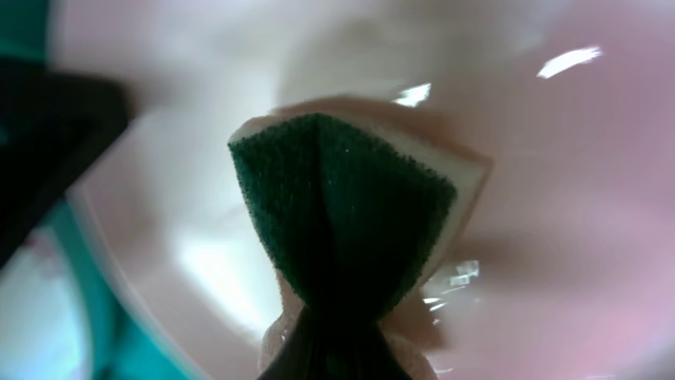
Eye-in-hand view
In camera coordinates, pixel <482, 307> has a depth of 10.5 centimeters.
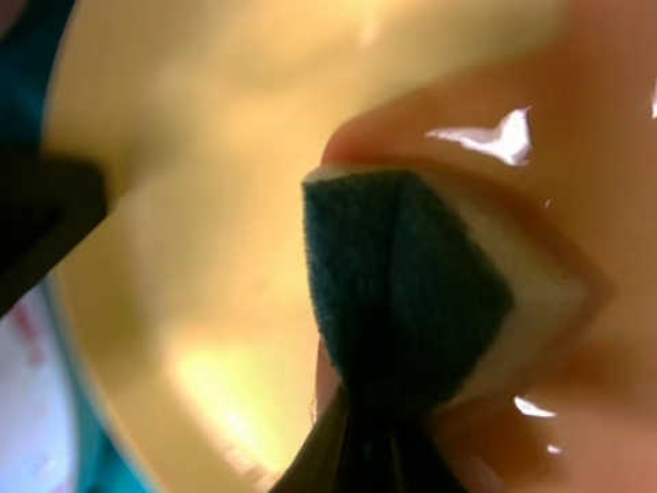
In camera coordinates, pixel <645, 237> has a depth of 8.1 centimeters.
